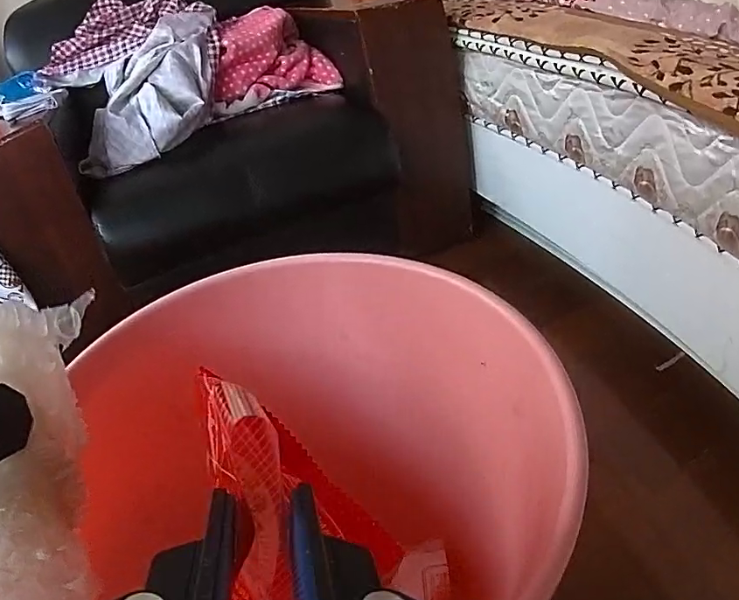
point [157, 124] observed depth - 87.3 cm
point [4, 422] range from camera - 11.4 cm
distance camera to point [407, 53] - 92.3 cm
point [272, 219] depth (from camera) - 93.2 cm
